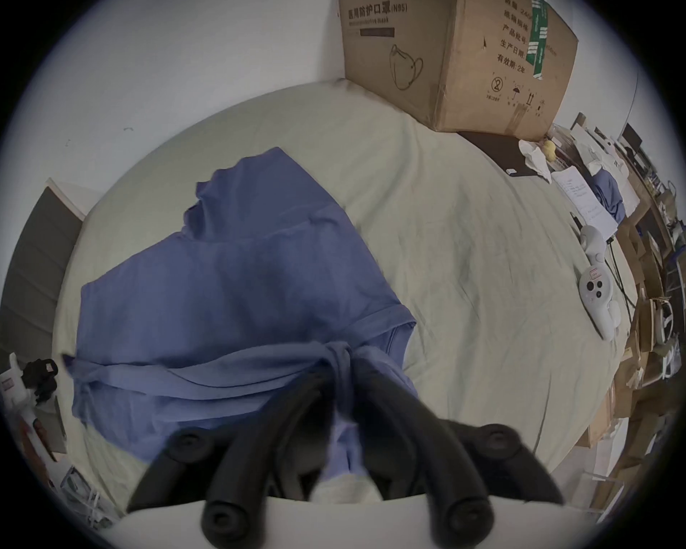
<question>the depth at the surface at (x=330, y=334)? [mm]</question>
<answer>164</answer>
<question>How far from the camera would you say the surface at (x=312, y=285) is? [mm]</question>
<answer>187</answer>
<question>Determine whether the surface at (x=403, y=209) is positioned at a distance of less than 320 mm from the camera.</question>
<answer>yes</answer>
